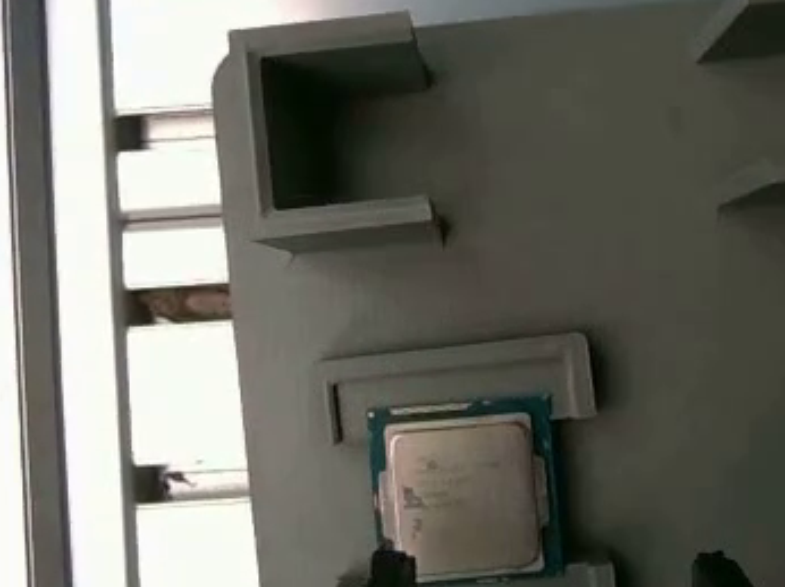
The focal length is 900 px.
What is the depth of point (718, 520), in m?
0.195
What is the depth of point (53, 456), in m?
0.200
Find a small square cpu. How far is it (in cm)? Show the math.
Position in the image: (466, 504)
Edge pixels: (375, 498), (554, 484)
Apparent size = sqrt((554 - 375)^2 + (498 - 484)^2) = 180 px
Real size ≈ 3.6 cm
Distance = focal length * real size / apparent size = 900 * 3.6 / 180 = 18.0 cm
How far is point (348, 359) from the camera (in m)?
0.185
